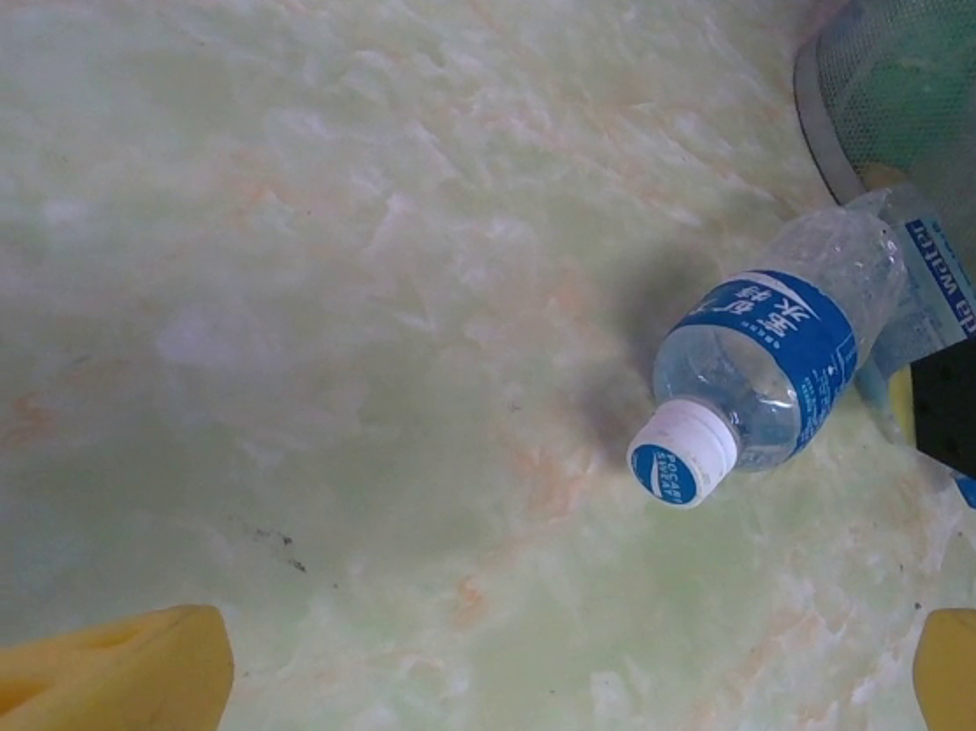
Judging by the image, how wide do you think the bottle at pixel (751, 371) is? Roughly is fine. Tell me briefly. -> The width of the bottle at pixel (751, 371) is 0.06 m.
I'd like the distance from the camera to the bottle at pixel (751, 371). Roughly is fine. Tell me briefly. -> Relative to the camera, the bottle at pixel (751, 371) sits at a depth of 0.23 m.
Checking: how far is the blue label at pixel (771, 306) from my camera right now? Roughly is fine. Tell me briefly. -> The depth of the blue label at pixel (771, 306) is 0.24 m.
